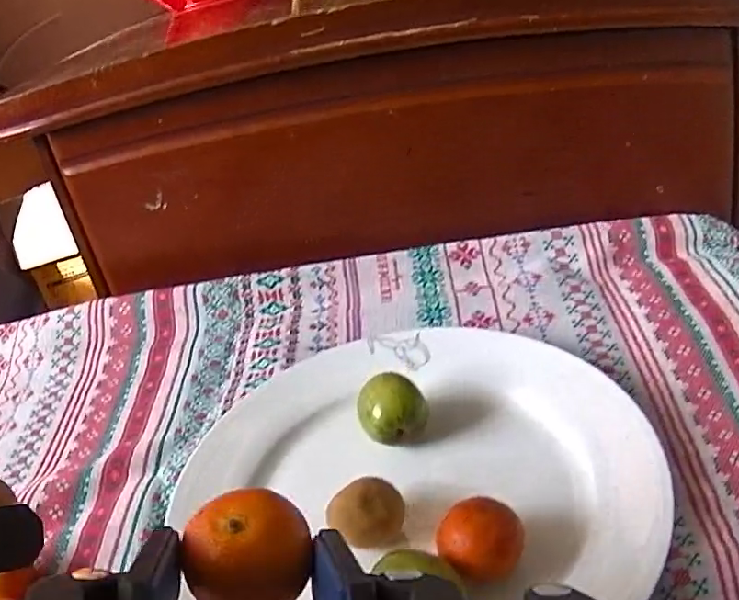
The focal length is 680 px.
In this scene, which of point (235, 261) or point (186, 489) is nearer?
point (186, 489)

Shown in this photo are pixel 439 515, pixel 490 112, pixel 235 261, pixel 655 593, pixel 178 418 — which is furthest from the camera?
pixel 235 261

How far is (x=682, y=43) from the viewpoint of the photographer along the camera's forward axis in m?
0.347

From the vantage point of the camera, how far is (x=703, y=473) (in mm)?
255

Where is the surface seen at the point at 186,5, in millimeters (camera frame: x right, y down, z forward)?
(-160, -281, 587)

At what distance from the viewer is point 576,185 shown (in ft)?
1.315

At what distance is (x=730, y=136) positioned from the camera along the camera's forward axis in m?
0.376

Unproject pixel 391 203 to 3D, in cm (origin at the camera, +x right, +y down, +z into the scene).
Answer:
(1.4, -5.8, 41.4)

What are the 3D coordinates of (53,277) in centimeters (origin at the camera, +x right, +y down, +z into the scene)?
(-30.0, -2.6, 60.8)

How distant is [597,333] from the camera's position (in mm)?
344

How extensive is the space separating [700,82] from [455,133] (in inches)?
6.12

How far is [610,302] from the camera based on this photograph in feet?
1.194

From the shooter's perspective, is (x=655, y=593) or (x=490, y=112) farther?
(x=490, y=112)

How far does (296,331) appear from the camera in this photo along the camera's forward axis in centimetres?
38.3

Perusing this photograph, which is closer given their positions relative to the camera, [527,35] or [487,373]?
[487,373]

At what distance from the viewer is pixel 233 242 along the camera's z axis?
432mm

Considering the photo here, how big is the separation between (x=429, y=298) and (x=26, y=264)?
0.400 m

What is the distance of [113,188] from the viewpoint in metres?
0.416

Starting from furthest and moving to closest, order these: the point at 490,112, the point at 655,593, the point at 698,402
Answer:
the point at 490,112
the point at 698,402
the point at 655,593

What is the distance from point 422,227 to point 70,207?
0.234 metres

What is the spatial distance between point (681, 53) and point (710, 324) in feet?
0.504

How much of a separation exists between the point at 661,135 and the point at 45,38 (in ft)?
2.382

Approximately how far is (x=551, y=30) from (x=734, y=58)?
0.124 meters
